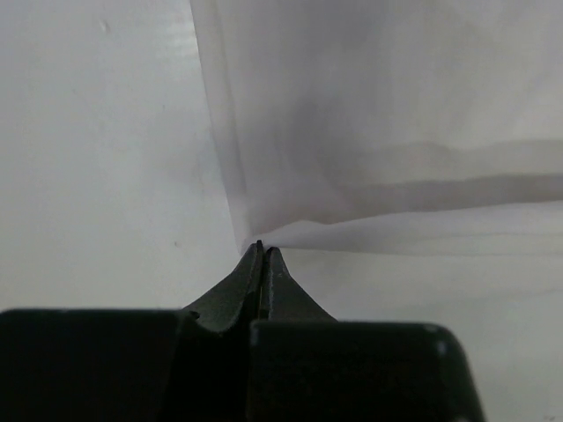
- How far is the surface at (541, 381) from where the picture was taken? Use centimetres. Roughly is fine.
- I'd estimate 25 cm.
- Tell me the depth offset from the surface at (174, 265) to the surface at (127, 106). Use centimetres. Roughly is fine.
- Depth difference is -4 cm.
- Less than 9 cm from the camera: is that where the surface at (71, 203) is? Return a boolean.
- False
